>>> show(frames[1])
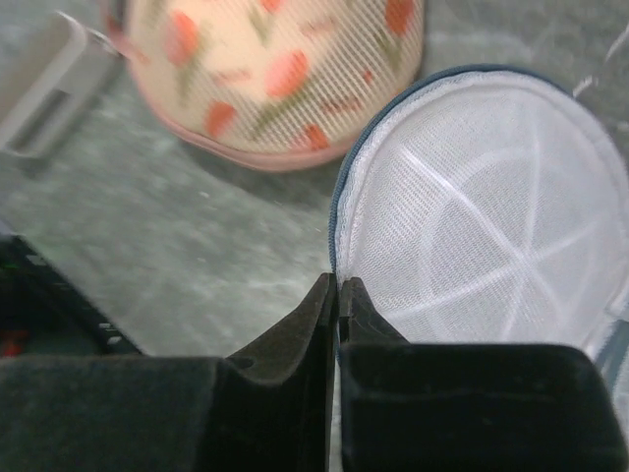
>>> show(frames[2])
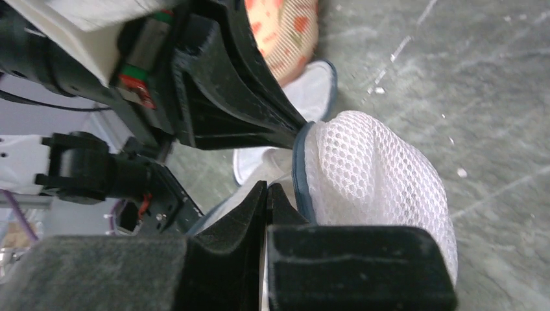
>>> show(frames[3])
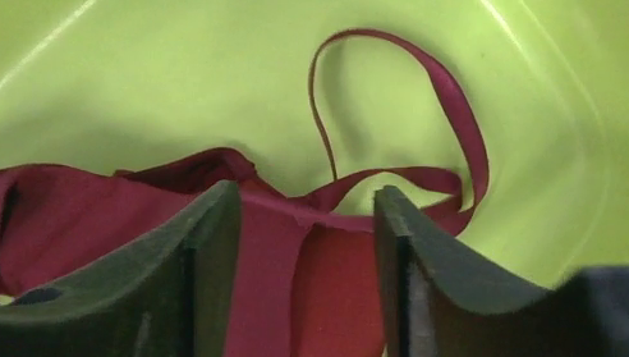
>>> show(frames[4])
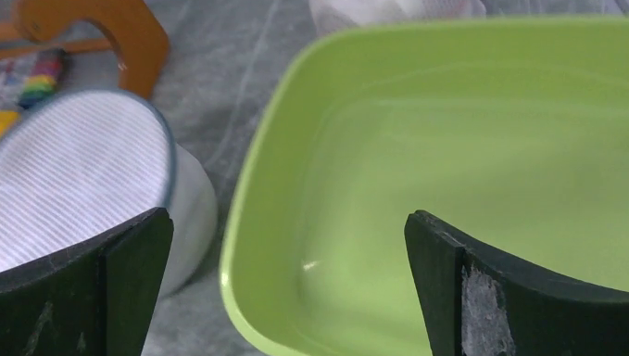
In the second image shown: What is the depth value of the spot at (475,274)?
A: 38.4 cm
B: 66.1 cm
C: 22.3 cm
C: 22.3 cm

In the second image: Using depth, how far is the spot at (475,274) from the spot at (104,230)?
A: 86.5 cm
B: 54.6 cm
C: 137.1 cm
B: 54.6 cm

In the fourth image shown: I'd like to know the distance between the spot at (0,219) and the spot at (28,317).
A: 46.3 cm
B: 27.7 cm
B: 27.7 cm

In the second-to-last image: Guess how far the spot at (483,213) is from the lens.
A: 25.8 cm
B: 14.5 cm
A: 25.8 cm

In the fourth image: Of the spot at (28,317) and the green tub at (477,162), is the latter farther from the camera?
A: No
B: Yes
B: Yes

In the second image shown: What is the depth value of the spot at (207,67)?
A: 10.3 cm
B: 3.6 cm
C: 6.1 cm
A: 10.3 cm

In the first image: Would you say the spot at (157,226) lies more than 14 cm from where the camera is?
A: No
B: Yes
B: Yes

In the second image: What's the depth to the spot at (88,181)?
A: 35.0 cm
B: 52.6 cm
A: 35.0 cm

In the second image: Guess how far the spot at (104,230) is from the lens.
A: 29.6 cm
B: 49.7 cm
B: 49.7 cm

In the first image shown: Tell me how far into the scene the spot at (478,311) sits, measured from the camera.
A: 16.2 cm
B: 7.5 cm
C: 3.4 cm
A: 16.2 cm

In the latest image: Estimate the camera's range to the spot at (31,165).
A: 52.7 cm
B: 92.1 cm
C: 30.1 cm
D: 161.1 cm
C: 30.1 cm

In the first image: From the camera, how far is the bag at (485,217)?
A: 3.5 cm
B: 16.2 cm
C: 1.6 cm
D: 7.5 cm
B: 16.2 cm

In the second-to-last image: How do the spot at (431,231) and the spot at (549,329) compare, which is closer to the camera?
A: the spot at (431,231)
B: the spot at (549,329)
B: the spot at (549,329)

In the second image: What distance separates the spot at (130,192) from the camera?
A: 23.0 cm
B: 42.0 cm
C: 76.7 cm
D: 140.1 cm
B: 42.0 cm

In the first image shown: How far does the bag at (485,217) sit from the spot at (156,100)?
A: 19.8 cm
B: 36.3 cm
A: 19.8 cm

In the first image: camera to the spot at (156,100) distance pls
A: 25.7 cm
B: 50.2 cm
A: 25.7 cm

